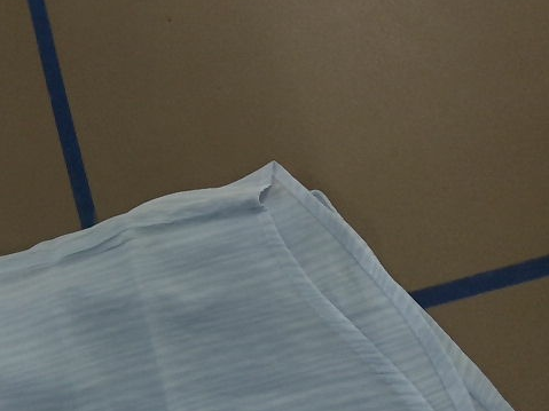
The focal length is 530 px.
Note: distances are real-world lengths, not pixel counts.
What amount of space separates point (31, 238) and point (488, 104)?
25.3 cm

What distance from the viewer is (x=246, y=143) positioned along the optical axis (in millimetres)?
284

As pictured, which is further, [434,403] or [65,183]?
[65,183]

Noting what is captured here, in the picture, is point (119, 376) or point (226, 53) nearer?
point (119, 376)

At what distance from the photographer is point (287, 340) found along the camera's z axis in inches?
10.56

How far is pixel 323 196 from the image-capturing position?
10.95 inches

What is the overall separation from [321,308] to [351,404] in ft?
0.16

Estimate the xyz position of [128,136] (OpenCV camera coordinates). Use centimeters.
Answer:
(-8.0, -3.8, 28.9)

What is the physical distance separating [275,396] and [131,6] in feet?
0.75

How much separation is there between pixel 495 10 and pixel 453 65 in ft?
0.12

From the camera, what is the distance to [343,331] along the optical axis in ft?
0.88

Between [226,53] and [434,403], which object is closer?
[434,403]

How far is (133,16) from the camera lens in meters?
0.30

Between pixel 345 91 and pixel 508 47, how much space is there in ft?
0.29

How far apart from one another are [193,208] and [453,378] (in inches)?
6.10

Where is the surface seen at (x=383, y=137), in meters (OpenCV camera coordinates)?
(0.057, -0.035, 0.282)

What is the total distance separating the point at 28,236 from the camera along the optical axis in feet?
0.93

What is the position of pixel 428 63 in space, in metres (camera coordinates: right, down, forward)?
(0.081, -0.075, 0.287)

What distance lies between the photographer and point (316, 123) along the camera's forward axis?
0.28m

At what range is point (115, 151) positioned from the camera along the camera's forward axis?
0.945ft

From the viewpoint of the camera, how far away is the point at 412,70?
0.29 meters
